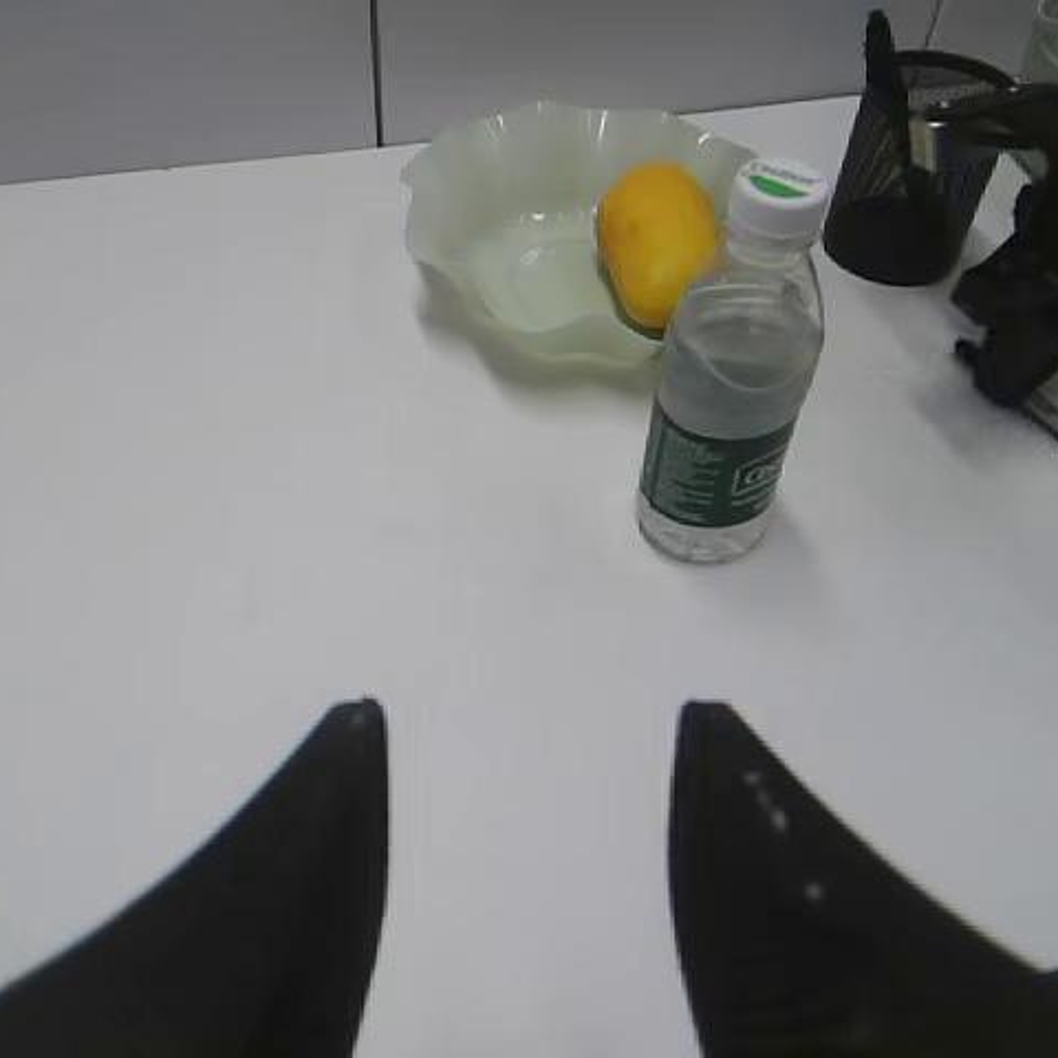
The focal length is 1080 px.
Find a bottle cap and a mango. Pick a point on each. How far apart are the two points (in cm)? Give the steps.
Bottle cap: pixel (779, 199), depth ≈ 35.4 cm
Mango: pixel (657, 225), depth ≈ 55.6 cm
Difference across the image ≈ 4.2 cm
Depth difference = 55.6 - 35.4 = 20.2 cm
Straight-line distance = sqrt(difference across the image^2 + depth difference^2) = sqrt(4.2^2 + 20.2^2) = 20.6 cm
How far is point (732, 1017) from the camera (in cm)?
9.3
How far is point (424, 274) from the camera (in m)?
0.604
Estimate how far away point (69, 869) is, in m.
0.361
